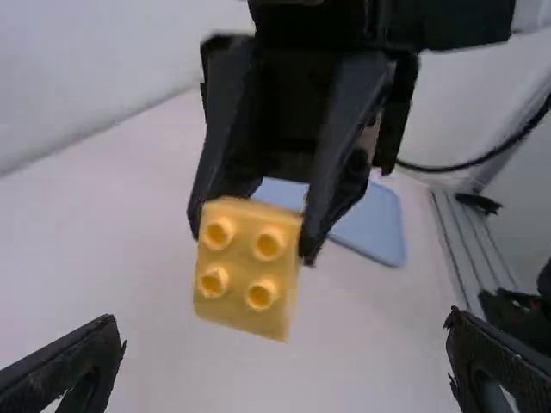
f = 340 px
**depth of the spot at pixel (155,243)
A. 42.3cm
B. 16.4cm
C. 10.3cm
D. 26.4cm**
A. 42.3cm

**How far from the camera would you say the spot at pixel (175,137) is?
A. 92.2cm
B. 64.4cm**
B. 64.4cm

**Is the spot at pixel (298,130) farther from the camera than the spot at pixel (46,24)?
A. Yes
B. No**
B. No

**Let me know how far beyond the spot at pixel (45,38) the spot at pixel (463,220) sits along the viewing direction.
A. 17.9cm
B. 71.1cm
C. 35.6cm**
C. 35.6cm

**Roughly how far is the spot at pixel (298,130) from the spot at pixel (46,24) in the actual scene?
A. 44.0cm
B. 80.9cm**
A. 44.0cm

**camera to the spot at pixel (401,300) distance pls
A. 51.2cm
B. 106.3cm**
A. 51.2cm

